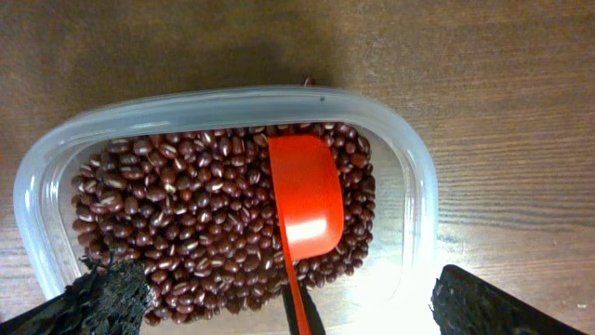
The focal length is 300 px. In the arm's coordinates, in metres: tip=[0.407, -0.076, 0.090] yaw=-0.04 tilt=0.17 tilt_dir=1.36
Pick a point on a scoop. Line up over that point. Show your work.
Scoop: pixel (309, 196)
Going straight down, the gripper lands at: (292, 228)
Offset right in the image ~ 0.007 m
Offset up in the image ~ 0.012 m
Image right, in the arm's axes = (cos(yaw), sin(yaw)) = (cos(-0.04), sin(-0.04)) = (0.999, -0.040)
Image up, in the arm's axes = (-sin(yaw), cos(yaw)) = (0.040, 0.999)
Move = offset right * image right + offset up * image up = 0.007 * (0.999, -0.040) + 0.012 * (0.040, 0.999) = (0.007, 0.012) m
Goal = tip + move = (0.407, -0.076) + (0.007, 0.012) = (0.414, -0.064) m
Distance to move = sqrt(0.007**2 + 0.012**2) = 0.014 m
Lined up already (within 0.02 m)? 0.014 < 0.02, so yes
